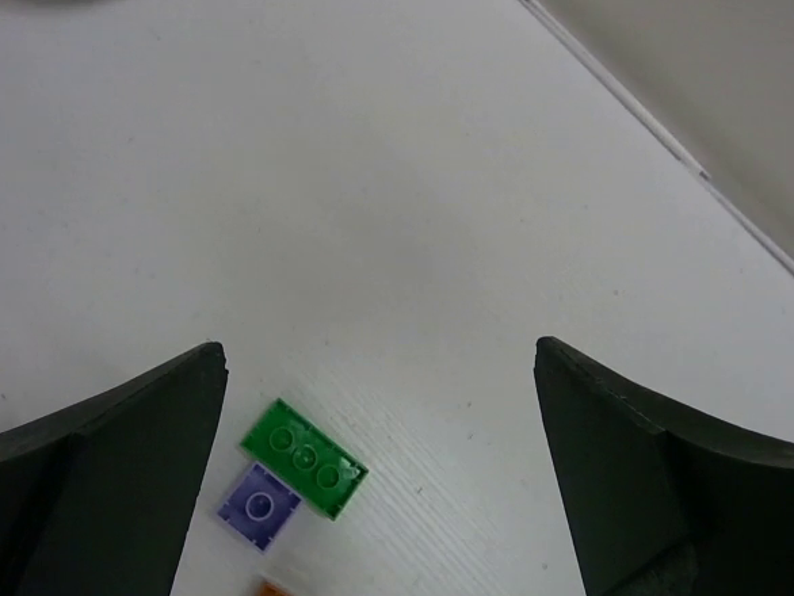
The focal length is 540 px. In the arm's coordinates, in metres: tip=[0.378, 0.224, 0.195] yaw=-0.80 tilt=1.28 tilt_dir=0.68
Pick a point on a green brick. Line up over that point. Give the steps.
Green brick: at (304, 458)
Going straight down, the gripper lands at: (308, 427)
Gap right in the image ~ -0.001 m
Gap up in the image ~ -0.016 m
Image right, in the arm's axes = (cos(yaw), sin(yaw)) = (cos(-0.80), sin(-0.80)) = (0.697, -0.717)
Image up, in the arm's axes = (-sin(yaw), cos(yaw)) = (0.717, 0.697)
Move = gap right * image right + gap up * image up = -0.001 * (0.697, -0.717) + (-0.016) * (0.717, 0.697) = (-0.012, -0.010) m
Goal = tip + move = (0.378, 0.224) + (-0.012, -0.010) = (0.366, 0.214) m
Length of the move = sqrt((-0.012)**2 + (-0.010)**2) = 0.016 m
Already lined up (within 0.02 m)? 0.016 < 0.02, so yes
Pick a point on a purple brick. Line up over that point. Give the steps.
Purple brick: at (259, 507)
Going straight down, the gripper lands at: (308, 427)
Gap right in the image ~ -0.023 m
Gap up in the image ~ -0.041 m
Image right, in the arm's axes = (cos(yaw), sin(yaw)) = (cos(-0.80), sin(-0.80)) = (0.697, -0.717)
Image up, in the arm's axes = (-sin(yaw), cos(yaw)) = (0.717, 0.697)
Move = gap right * image right + gap up * image up = -0.023 * (0.697, -0.717) + (-0.041) * (0.717, 0.697) = (-0.045, -0.012) m
Goal = tip + move = (0.378, 0.224) + (-0.045, -0.012) = (0.333, 0.212) m
Length of the move = sqrt((-0.045)**2 + (-0.012)**2) = 0.047 m
Already lined up (within 0.02 m)? 0.047 >= 0.02, so no
